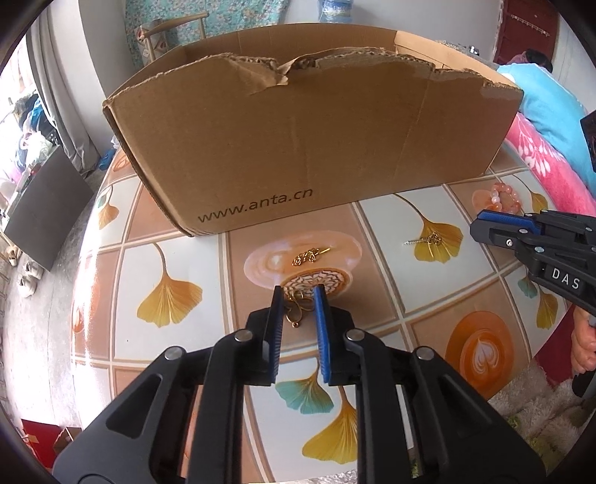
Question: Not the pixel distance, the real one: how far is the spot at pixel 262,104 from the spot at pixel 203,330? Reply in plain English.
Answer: ~123 mm

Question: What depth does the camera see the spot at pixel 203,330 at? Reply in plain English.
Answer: Depth: 118 mm.

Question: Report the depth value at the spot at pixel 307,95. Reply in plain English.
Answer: Looks like 87 mm.

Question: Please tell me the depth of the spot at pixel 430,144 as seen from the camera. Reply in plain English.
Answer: Roughly 130 mm.

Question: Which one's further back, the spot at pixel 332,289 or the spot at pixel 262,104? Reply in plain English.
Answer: The spot at pixel 332,289 is the farther one.

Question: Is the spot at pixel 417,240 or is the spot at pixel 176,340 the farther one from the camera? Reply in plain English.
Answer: Looks like the spot at pixel 417,240.

